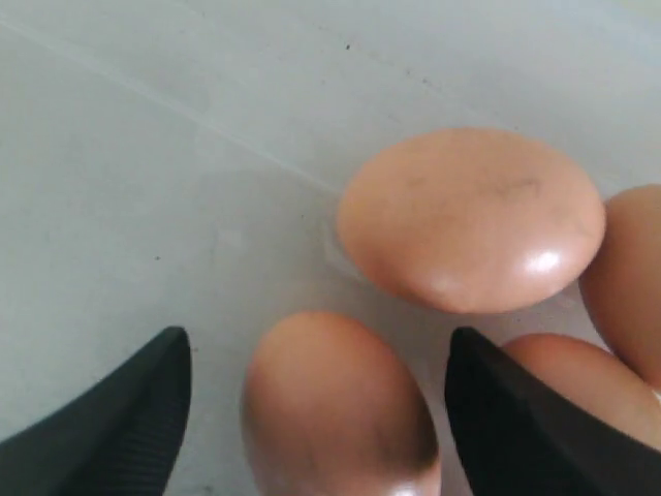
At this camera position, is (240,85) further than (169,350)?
Yes

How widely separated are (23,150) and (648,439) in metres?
0.162

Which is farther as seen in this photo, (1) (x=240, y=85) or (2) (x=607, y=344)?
(1) (x=240, y=85)

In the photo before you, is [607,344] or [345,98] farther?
[345,98]

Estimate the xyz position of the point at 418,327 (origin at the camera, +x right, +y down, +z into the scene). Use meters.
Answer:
(0.025, 0.028, 0.142)

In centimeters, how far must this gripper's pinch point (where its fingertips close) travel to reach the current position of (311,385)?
1.9

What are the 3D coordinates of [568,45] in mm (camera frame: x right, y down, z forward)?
(65, -49, 140)

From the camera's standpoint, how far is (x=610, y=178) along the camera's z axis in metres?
0.143

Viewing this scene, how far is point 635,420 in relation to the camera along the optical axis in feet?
0.338

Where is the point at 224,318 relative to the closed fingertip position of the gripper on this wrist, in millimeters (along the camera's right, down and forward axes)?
(-28, -7, 20)

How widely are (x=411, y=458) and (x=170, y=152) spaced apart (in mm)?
96

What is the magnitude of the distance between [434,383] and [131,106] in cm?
11.2

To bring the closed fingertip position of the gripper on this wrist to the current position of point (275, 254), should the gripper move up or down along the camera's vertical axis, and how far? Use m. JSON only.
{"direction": "up", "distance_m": 0.024}

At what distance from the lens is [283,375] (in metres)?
0.105

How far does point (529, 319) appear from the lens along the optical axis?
141 mm

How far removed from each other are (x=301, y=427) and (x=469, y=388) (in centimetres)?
3.4

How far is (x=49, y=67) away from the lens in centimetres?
13.7

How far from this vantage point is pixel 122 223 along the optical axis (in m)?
0.139

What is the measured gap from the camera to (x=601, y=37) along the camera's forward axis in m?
0.140

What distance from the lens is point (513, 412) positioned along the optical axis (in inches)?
3.32

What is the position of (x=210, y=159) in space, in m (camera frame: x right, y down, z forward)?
(-0.032, -0.018, 0.139)

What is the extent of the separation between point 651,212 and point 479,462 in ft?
0.205

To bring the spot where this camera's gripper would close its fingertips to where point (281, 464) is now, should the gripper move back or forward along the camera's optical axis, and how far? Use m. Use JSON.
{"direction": "back", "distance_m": 0.020}

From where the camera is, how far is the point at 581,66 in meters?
0.140

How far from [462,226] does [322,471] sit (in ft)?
0.176
